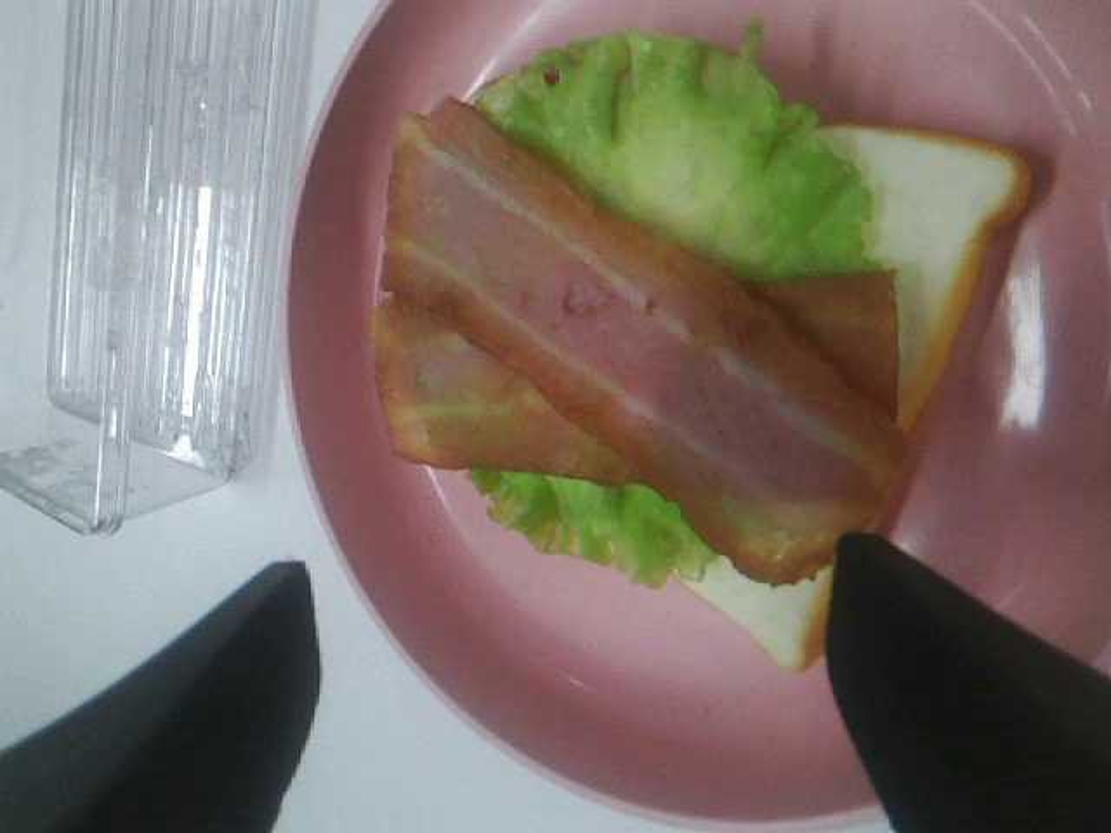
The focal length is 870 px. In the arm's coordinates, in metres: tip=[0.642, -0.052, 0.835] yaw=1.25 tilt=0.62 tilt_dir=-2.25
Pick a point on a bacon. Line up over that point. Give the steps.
Bacon: pixel (634, 334)
Spot straight below the gripper: (706, 512)
Gap right in the image: about -0.021 m
Gap up in the image: about 0.032 m
Image right, in the arm's axes = (cos(yaw), sin(yaw)) = (cos(1.25), sin(1.25)) = (0.315, 0.949)
Image up, in the arm's axes = (-sin(yaw), cos(yaw)) = (-0.949, 0.315)
Move = gap right * image right + gap up * image up = -0.021 * (0.315, 0.949) + 0.032 * (-0.949, 0.315) = (-0.037, -0.010) m
New position = tip + move = (0.642, -0.052) + (-0.037, -0.010) = (0.605, -0.062) m
Distance to move = sqrt((-0.037)^2 + (-0.010)^2) = 0.038 m
Lined up before the move (within 0.02 m)? 0.038 >= 0.02, so no
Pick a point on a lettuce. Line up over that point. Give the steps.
Lettuce: pixel (672, 129)
Spot straight below the gripper: (706, 512)
Gap right in the image: about -0.018 m
Gap up in the image: about 0.073 m
Image right, in the arm's axes = (cos(yaw), sin(yaw)) = (cos(1.25), sin(1.25)) = (0.315, 0.949)
Image up, in the arm's axes = (-sin(yaw), cos(yaw)) = (-0.949, 0.315)
Move = gap right * image right + gap up * image up = -0.018 * (0.315, 0.949) + 0.073 * (-0.949, 0.315) = (-0.075, 0.006) m
New position = tip + move = (0.642, -0.052) + (-0.075, 0.006) = (0.567, -0.046) m
Distance to move = sqrt((-0.075)^2 + 0.006^2) = 0.075 m
Lined up before the move (within 0.02 m)? 0.075 >= 0.02, so no
